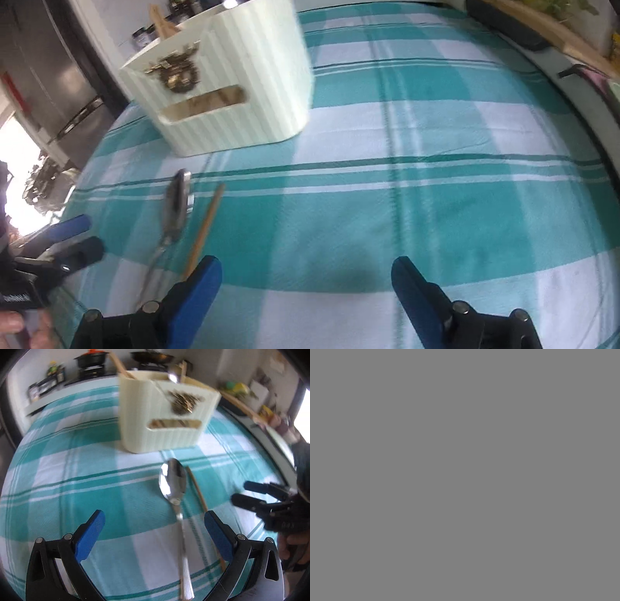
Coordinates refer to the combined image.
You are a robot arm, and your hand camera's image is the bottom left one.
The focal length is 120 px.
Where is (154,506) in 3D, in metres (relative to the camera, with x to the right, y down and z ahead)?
(0.000, 0.038, 0.154)

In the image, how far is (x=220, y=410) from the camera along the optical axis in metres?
0.444

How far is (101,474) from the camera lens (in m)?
0.170

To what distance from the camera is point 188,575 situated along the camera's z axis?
105 millimetres

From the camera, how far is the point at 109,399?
34.0 centimetres

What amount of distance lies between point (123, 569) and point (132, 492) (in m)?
0.103

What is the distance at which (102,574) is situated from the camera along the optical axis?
9.5 cm

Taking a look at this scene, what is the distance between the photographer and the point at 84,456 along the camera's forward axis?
0.185 meters

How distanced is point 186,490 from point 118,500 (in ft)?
0.325

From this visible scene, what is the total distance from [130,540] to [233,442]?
1.163 feet

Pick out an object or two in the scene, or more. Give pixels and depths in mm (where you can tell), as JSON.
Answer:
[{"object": "steel spoon", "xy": [174, 484], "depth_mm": 163}, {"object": "cream utensil holder", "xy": [165, 422], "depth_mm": 162}, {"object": "black pot", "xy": [90, 358]}, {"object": "wooden chopstick", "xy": [197, 490], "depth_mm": 174}, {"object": "teal checked cloth", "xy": [77, 475], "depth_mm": 163}, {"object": "pan", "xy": [151, 356]}]

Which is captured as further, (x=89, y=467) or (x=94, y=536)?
(x=89, y=467)

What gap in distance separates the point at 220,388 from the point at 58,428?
101.8 cm

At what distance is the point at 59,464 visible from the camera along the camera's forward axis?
0.168 meters

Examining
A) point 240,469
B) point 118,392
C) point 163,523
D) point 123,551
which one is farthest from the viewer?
point 118,392

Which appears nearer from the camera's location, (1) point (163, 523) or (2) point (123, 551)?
(2) point (123, 551)

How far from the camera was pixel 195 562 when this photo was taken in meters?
0.115

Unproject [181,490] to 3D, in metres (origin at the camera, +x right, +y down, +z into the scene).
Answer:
(0.037, 0.018, 0.162)
